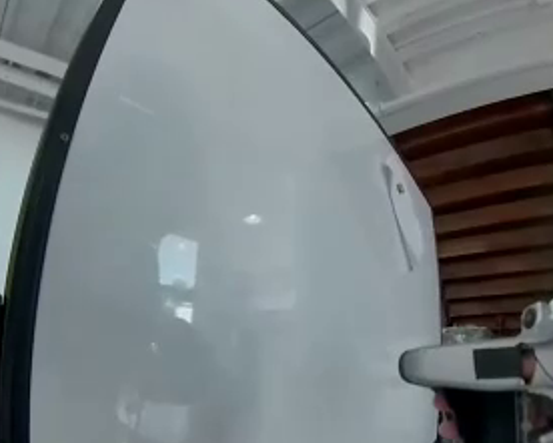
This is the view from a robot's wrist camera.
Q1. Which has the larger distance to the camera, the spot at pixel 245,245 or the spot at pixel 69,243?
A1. The spot at pixel 245,245.

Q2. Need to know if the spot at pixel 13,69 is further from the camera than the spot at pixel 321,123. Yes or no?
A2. Yes.

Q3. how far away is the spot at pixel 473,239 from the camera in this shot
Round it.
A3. Approx. 264cm.

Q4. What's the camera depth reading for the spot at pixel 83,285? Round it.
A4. Approx. 18cm.

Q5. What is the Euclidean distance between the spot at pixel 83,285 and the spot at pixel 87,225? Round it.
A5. Approx. 4cm.

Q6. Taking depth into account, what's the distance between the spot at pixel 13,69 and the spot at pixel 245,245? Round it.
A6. Approx. 209cm.

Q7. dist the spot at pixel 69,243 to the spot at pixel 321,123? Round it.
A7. Approx. 46cm.

